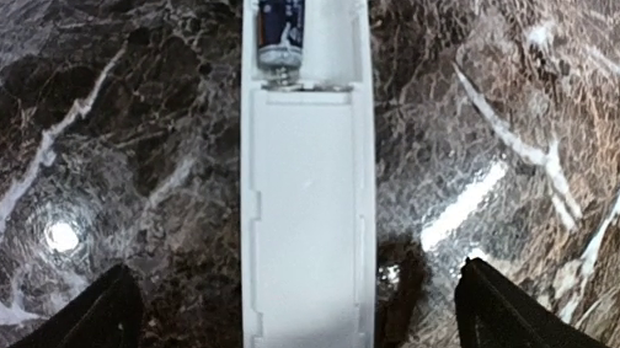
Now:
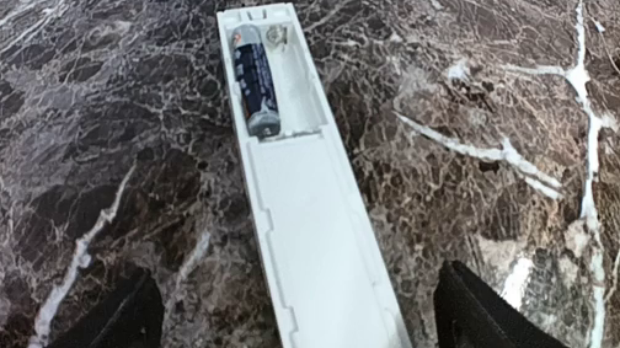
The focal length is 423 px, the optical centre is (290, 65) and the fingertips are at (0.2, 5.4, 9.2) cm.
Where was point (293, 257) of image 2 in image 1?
[274, 254]
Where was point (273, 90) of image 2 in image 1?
[303, 11]
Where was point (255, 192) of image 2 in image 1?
[248, 162]
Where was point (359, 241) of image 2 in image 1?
[356, 255]
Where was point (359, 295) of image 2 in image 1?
[338, 314]
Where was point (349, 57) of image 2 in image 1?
out of view
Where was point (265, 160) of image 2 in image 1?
[269, 120]
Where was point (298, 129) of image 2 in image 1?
[323, 77]
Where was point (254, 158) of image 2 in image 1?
[255, 114]
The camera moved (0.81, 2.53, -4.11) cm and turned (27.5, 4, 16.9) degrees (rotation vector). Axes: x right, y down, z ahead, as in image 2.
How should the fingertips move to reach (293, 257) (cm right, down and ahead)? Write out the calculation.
In image 1: (274, 254)
Lens distortion: significant, but it mostly cancels in the depth
Without the rotation = (274, 254) rotated by (-27.5, -4, -16.9) degrees = (351, 594)
Disparity in y = 594 - 257 = 337 px
Pixels from centre = 594 - 65 = 529 px
Depth = (focal length * move down - pixels from centre * move ahead) / disparity = (423 * 2.53 - 529 * (-4.11)) / 337 = (1070.19 - (-2174.19)) / 337 = 3244.38 / 337 = 9.6 cm
Right of the camera: about 0.1 cm
Down from the camera: about 4.7 cm
Offset = (right, down, depth) - fingertips = (0.1, 4.7, 9.6) - (0.2, 5.4, 9.2) = (-0.1, -0.7, 0.4) cm
Is that point where the fingertips would close? maybe
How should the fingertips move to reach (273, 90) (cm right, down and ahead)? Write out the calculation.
In image 1: (303, 11)
Lens distortion: small
Without the rotation = (303, 11) rotated by (-27.5, -4, -16.9) degrees = (287, 221)
Disparity in y = 221 - 90 = 131 px
Pixels from centre = 221 - 65 = 156 px
Depth = (focal length * move down - pixels from centre * move ahead) / disparity = (423 * 2.53 - 156 * (-4.11)) / 131 = (1070.19 - (-641.16)) / 131 = 1711.35 / 131 = 13.1 cm
Right of the camera = (x - centre x) * depth / focal length = (273 - 290) * 13.1 / 423 = -0.5 cm
Down from the camera = (y - centre y) * depth / focal length = (90 - 65) * 13.1 / 423 = 0.8 cm
Offset = (right, down, depth) - fingertips = (-0.5, 0.8, 13.1) - (0.2, 5.4, 9.2) = (-0.7, -4.6, 3.9) cm
Is that point where the fingertips would close? no
